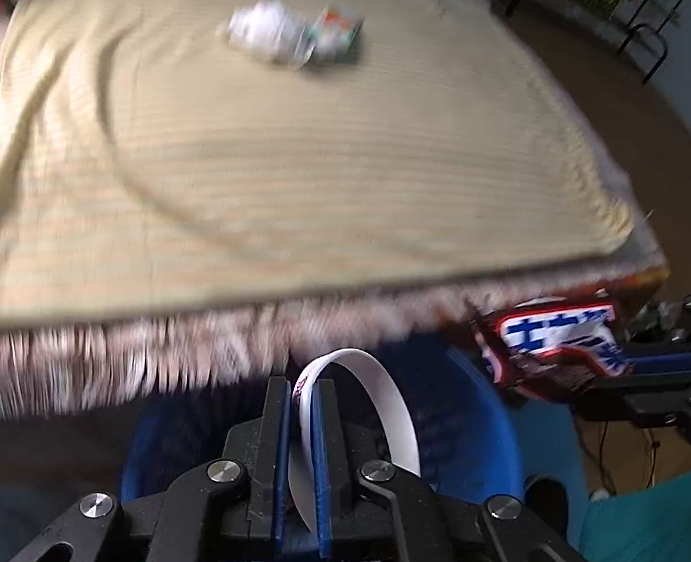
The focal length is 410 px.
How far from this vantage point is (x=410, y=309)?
0.695 ft

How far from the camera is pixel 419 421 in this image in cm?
32.9

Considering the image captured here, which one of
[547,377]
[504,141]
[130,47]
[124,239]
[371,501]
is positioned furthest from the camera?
[504,141]

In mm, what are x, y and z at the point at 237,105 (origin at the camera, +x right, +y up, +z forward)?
(-65, 110, 233)

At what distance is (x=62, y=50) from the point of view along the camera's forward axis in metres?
0.21

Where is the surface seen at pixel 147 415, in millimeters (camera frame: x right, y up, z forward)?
(-106, -73, 194)

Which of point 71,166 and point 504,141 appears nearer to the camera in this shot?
point 71,166

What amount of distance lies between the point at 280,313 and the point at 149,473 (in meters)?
0.12

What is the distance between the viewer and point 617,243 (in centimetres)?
30.4

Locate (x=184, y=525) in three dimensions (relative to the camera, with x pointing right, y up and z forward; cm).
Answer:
(-2.7, -4.3, 5.8)

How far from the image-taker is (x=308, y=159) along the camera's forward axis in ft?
0.76

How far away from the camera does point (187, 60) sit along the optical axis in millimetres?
240

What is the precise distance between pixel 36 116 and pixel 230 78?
13.1 centimetres

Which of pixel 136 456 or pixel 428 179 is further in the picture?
pixel 428 179

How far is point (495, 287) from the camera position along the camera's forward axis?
0.24 metres

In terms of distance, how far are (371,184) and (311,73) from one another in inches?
4.17

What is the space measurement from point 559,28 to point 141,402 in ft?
8.21

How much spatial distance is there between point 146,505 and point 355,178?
204 mm

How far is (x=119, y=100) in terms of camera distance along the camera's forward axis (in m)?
0.21

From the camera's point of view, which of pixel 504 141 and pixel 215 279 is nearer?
pixel 215 279

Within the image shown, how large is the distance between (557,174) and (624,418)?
26.8cm

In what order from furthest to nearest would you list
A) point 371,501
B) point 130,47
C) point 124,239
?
point 130,47 > point 124,239 > point 371,501

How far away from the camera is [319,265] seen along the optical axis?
201 mm
